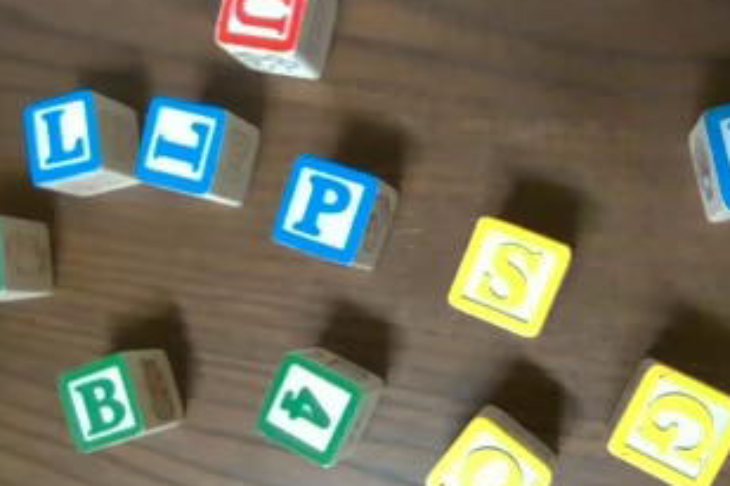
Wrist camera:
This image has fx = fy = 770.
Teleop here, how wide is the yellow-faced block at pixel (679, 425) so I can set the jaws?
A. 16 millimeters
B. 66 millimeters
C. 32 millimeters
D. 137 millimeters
C.
